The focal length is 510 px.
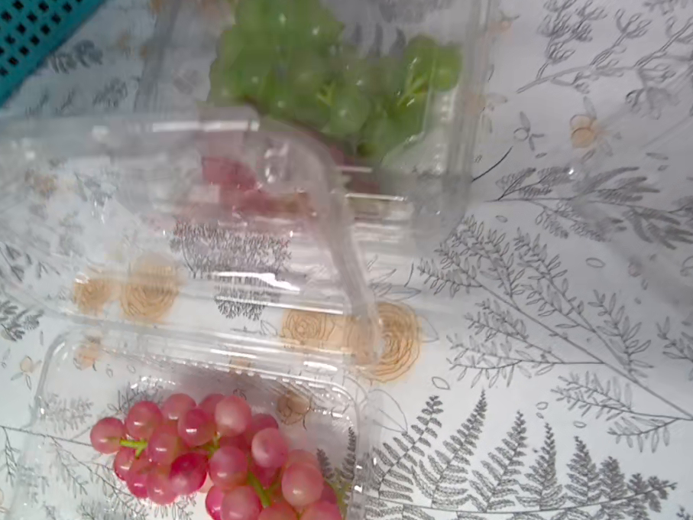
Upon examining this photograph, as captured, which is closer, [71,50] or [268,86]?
[268,86]

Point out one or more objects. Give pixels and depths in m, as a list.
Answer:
- open container [69, 476]: 0.283 m

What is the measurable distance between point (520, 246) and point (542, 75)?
8.9 centimetres

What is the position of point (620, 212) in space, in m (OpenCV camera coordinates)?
(0.130, -0.019, 0.263)

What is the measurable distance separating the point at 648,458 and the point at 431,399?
0.09m

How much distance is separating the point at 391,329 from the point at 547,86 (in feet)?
0.47

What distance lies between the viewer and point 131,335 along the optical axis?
0.30 metres

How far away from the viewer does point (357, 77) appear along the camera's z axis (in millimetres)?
259

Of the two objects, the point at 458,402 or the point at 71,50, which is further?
the point at 71,50

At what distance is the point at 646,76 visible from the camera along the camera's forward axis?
28.0 centimetres

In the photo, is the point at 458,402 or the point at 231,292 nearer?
the point at 458,402

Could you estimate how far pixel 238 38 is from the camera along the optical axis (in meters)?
0.27

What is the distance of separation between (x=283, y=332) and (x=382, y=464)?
8.4 cm

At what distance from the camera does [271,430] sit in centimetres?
23.5

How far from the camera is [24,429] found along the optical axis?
0.979 feet

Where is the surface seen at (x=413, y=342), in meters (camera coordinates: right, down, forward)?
(0.033, 0.040, 0.265)

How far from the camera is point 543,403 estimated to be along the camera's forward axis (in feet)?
0.80

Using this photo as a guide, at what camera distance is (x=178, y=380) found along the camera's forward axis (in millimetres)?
286
